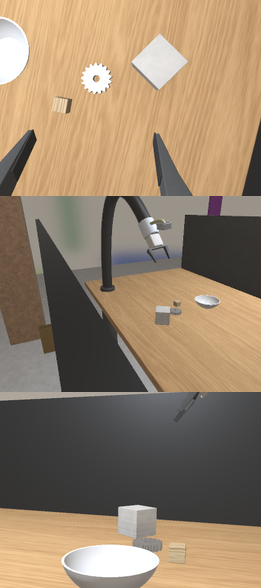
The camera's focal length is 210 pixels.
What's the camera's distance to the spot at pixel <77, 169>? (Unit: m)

0.385 meters

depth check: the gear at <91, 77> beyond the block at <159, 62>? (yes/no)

yes

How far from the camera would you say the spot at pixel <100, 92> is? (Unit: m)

0.366 meters

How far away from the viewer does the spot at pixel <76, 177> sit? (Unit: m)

0.385 meters

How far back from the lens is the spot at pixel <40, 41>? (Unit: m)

0.380 meters

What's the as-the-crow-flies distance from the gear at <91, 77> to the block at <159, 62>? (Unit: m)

0.124 meters

